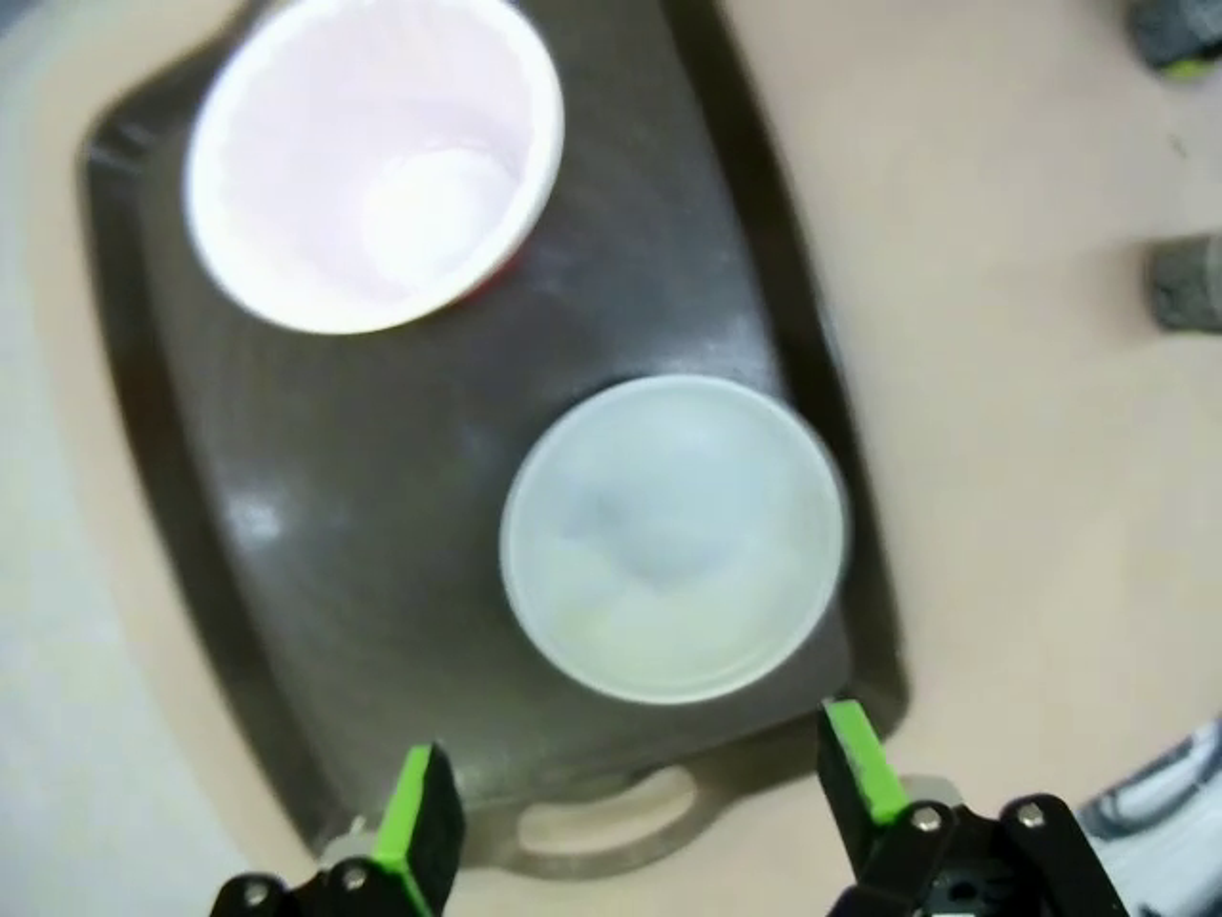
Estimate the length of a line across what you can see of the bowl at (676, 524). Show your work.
Actual size ≈ 13.4 cm
Edges: (674, 377), (674, 703)
Size in the image = 703 − 377 = 326 px
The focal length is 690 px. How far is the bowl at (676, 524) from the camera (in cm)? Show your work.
Depth = focal length × actual size ÷ size in the image = 690 × 13.4 ÷ 326 = 28.4 cm
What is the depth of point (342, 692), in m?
0.280
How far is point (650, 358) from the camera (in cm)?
27.0
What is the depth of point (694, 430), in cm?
26.7
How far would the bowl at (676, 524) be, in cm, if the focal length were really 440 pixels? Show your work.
Depth = focal length × actual size ÷ size in the image = 440 × 13.4 ÷ 326 = 18.1 cm
